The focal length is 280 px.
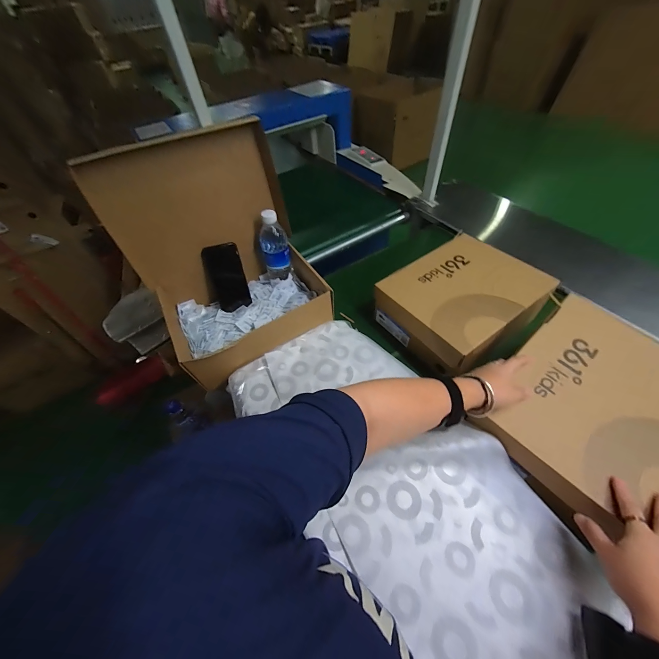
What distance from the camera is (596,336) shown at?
0.456 meters

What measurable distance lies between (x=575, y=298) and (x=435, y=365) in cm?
26.5

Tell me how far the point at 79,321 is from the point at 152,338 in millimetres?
494

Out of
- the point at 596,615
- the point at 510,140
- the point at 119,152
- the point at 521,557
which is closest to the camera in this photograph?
the point at 596,615

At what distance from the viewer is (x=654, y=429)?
370 mm

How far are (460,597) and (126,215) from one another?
2.445 ft

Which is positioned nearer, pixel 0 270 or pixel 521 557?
pixel 521 557

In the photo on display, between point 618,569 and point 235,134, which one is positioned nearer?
point 618,569

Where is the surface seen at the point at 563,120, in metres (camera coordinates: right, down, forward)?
(1.271, -1.133, 1.519)

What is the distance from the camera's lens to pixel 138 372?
139.0 centimetres

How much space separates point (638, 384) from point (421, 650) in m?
0.458

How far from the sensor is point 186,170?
1.673 ft

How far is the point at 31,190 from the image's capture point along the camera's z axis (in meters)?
1.001

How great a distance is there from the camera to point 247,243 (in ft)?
2.196

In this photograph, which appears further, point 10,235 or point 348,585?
point 10,235

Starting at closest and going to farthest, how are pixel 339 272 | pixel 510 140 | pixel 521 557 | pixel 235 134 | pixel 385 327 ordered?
pixel 521 557 → pixel 235 134 → pixel 385 327 → pixel 339 272 → pixel 510 140

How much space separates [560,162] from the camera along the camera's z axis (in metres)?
1.577

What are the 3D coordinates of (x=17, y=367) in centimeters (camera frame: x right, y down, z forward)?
(-120.7, 14.9, 108.3)

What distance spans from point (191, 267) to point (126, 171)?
0.208 metres

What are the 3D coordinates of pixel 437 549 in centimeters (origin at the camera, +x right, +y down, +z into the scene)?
(14.1, 28.8, 36.5)

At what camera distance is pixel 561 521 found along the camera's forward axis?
373 millimetres

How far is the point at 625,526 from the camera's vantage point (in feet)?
1.036
